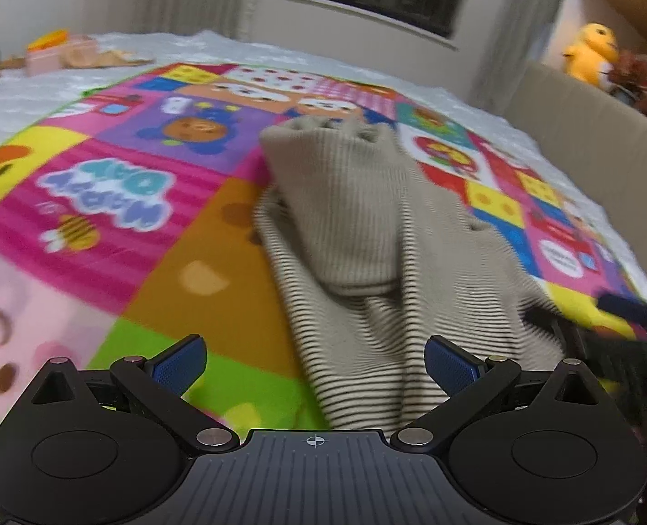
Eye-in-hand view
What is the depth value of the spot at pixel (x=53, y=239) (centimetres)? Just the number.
21.0
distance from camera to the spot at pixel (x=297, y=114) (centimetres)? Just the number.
50.4
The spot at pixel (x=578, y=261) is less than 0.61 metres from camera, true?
Yes
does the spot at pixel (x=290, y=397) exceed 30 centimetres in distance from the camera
No
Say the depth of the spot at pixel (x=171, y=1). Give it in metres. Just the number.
1.432
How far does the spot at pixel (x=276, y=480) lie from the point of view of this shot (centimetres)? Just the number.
4.9
